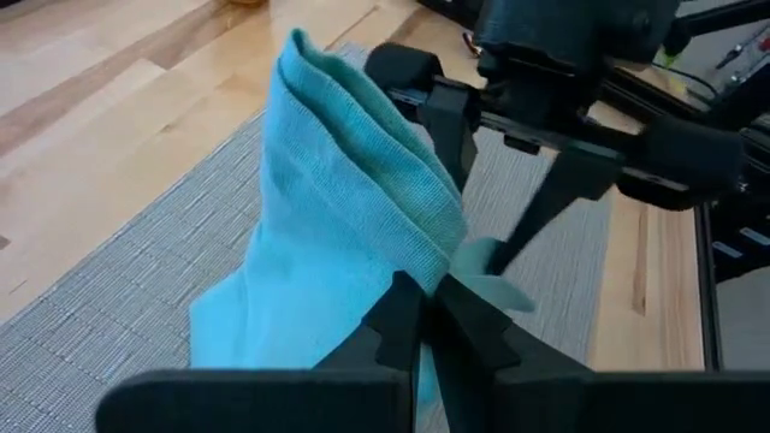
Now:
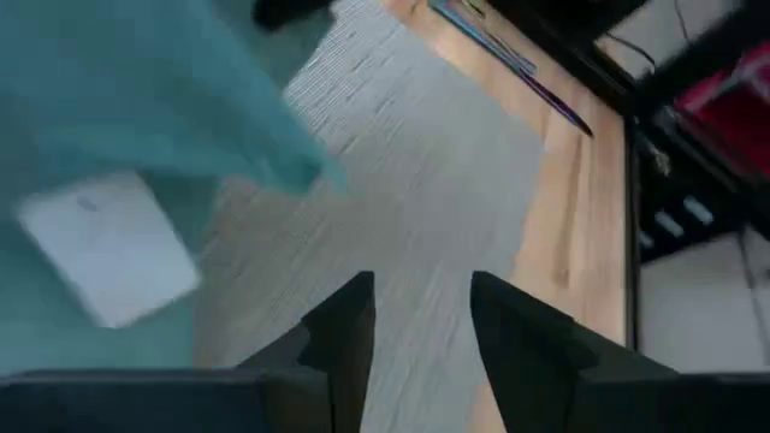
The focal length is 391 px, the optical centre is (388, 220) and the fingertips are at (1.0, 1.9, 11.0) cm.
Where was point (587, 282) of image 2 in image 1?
[663, 309]
